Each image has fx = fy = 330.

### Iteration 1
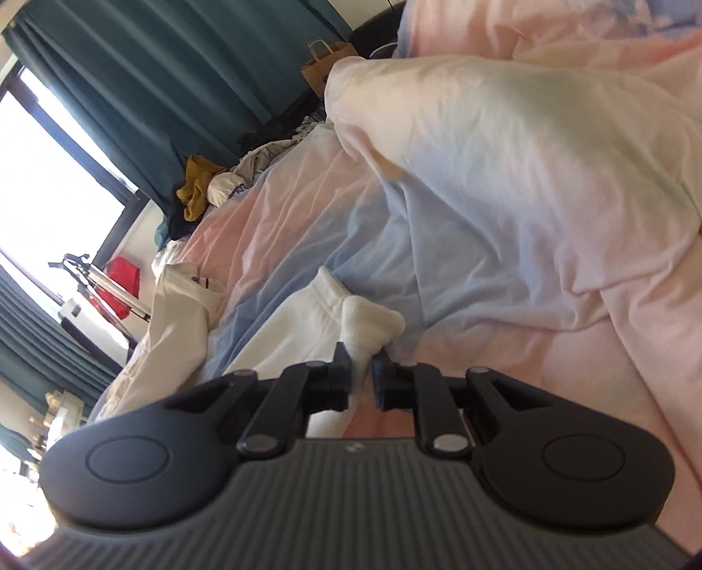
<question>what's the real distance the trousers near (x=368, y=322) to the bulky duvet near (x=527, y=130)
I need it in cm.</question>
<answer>17.5cm</answer>
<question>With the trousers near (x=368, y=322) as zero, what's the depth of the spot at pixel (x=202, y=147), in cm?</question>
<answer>131.8cm</answer>

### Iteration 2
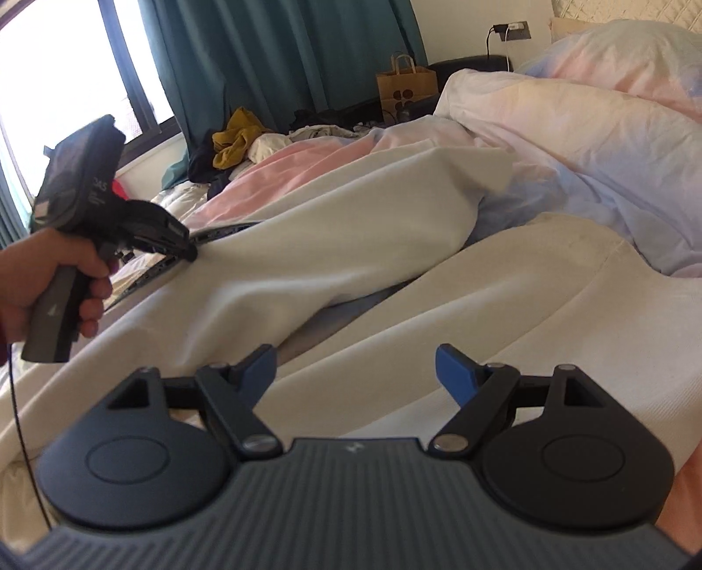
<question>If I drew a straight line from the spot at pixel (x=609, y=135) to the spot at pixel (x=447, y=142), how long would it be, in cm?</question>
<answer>26.9cm</answer>
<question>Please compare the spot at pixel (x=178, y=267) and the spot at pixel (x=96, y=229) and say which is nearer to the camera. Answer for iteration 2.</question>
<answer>the spot at pixel (x=96, y=229)</answer>
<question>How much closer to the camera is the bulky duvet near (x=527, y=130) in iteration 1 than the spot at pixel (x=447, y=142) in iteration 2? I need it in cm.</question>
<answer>30.8cm</answer>

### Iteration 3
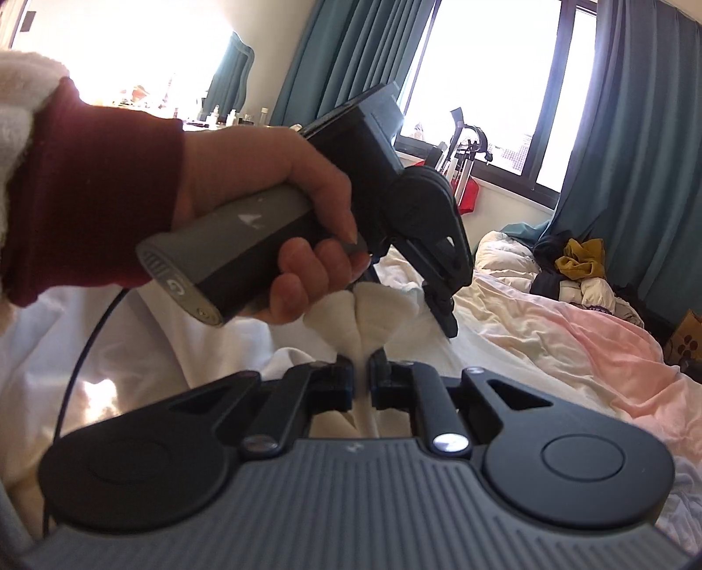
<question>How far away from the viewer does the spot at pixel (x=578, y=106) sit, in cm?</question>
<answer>136.9cm</answer>
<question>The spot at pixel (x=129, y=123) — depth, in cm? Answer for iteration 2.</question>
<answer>128.6cm</answer>

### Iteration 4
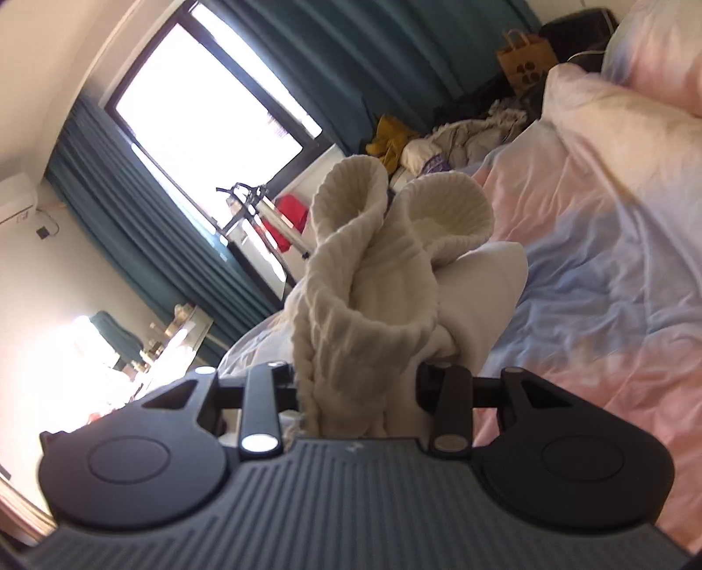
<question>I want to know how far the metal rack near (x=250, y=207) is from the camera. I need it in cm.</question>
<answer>161.5cm</answer>
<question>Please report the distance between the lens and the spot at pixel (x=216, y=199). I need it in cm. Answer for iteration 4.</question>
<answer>199.7cm</answer>
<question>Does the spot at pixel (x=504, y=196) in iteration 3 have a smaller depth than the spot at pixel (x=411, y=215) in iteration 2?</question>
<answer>nope</answer>
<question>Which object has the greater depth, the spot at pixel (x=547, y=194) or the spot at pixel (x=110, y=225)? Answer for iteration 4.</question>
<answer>the spot at pixel (x=110, y=225)</answer>
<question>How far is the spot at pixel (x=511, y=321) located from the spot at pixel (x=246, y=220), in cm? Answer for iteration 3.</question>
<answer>51.4cm</answer>
